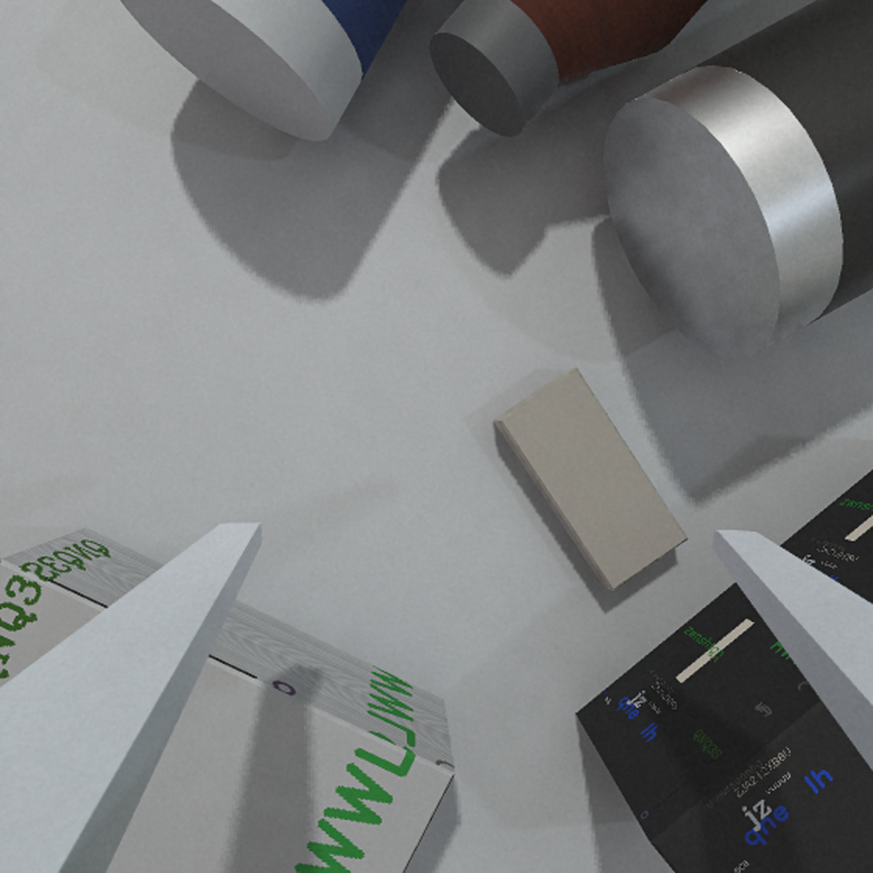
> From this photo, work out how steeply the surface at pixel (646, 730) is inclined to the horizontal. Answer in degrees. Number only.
90
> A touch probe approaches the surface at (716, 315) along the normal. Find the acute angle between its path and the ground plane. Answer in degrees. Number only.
0
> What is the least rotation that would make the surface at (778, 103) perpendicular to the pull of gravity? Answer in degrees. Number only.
24
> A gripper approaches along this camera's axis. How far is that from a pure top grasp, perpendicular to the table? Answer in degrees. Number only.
4
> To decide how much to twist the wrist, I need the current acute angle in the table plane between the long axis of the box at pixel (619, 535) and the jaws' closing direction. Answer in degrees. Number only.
55
